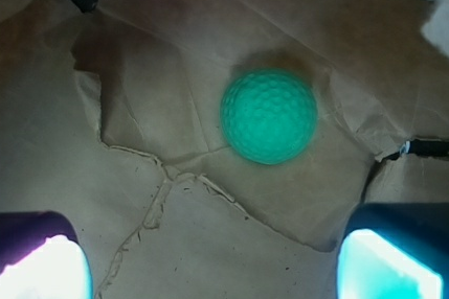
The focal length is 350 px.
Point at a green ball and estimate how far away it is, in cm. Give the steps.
Position in the image: (268, 105)
Opposite edges: (221, 117), (316, 117)
Span in the image = 316 − 221 = 95 px
Physical span ≈ 3.8 cm
Depth = focal length × physical span / span in the image = 350 × 3.8 / 95 = 14.0 cm
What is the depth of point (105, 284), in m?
0.143
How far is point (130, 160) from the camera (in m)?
0.155
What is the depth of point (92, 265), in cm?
14.4
